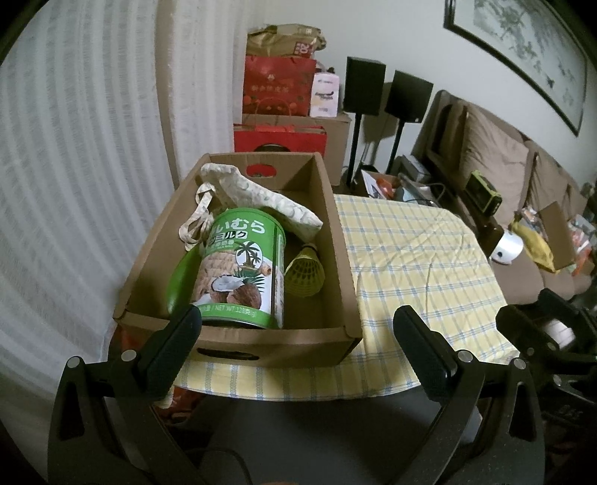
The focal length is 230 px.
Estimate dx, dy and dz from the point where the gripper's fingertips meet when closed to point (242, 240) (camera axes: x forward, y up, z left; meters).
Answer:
(0.100, 0.034, 0.056)

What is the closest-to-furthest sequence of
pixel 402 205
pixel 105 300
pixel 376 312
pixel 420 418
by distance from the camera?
pixel 420 418 < pixel 376 312 < pixel 105 300 < pixel 402 205

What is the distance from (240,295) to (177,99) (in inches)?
12.66

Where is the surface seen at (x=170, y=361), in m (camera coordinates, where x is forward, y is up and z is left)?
(0.069, -0.046, 0.048)

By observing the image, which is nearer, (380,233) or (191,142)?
(191,142)

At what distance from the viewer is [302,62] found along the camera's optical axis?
1.849 feet

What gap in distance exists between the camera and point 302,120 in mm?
683

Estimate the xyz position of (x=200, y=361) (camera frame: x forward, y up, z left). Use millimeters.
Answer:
(222, -140, 112)

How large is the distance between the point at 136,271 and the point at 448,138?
4.163 feet

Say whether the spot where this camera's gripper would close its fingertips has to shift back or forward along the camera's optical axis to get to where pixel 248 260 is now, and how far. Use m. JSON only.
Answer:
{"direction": "forward", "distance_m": 0.085}

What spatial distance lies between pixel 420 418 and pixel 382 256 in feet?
0.866

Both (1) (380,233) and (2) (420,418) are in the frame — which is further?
(1) (380,233)

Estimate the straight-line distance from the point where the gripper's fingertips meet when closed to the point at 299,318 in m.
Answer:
0.159

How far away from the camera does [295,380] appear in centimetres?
21.9

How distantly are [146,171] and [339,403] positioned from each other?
17.78 inches

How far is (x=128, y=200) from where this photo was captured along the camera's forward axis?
0.351 meters

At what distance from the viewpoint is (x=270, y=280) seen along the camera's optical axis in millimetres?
217

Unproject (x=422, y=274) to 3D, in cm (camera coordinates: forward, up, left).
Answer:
(34.7, -5.8, -21.4)

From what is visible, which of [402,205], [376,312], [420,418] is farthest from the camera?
[402,205]

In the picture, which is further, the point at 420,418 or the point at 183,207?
the point at 183,207

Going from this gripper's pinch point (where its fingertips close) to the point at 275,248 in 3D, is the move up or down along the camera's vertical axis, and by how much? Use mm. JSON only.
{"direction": "up", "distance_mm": 26}

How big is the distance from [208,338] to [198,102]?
0.455 meters

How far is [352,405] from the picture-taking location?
0.652ft

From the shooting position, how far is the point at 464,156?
802 millimetres

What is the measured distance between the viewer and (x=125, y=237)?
1.229 ft

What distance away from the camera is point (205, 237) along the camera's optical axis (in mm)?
343

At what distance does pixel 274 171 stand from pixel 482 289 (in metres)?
0.480
